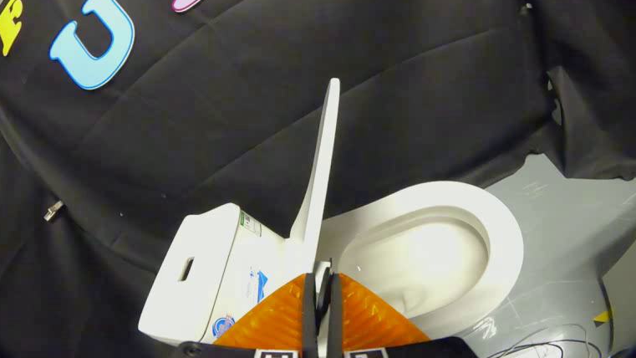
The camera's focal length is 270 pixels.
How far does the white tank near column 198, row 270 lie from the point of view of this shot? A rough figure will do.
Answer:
45 cm.
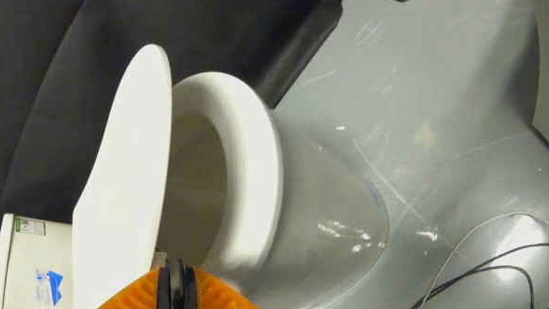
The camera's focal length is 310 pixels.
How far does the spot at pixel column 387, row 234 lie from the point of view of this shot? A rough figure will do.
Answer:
54 cm.
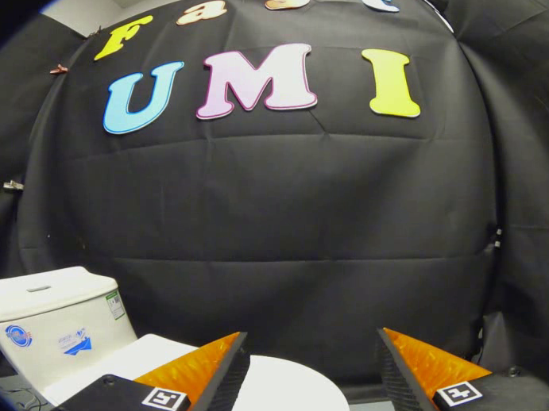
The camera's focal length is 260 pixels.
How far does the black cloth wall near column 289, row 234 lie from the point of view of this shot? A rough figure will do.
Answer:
68 cm.
